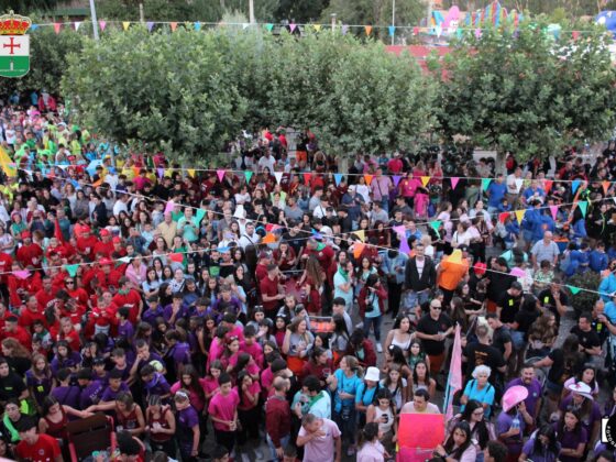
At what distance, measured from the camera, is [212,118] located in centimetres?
1393

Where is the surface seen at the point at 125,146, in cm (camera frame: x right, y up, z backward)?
(-392, 181, -1467)

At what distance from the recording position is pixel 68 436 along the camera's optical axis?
645cm

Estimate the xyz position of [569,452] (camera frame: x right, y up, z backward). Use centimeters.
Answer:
(249, -211, -643)

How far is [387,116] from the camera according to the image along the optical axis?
13965 millimetres

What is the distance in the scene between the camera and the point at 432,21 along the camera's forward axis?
36230mm

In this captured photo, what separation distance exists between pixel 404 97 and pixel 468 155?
8.64ft

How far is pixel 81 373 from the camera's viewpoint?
7023 millimetres

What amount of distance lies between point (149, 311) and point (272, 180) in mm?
6495

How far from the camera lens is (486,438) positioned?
6264 millimetres

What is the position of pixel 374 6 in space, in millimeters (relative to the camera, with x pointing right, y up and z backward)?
(3968, 13406, -40341)

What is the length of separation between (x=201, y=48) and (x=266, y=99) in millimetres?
1804

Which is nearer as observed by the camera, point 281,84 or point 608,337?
point 608,337

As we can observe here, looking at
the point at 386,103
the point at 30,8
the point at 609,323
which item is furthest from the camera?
the point at 30,8

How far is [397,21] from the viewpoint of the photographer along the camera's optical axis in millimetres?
40629

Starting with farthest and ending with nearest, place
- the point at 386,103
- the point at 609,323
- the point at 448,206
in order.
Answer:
the point at 386,103, the point at 448,206, the point at 609,323

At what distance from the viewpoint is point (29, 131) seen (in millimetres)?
18702

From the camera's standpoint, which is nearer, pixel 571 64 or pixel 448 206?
pixel 448 206

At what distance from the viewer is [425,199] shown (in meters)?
13.6

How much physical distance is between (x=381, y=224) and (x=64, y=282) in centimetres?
501

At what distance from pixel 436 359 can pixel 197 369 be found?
2.96 meters

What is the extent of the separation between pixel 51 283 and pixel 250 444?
384cm
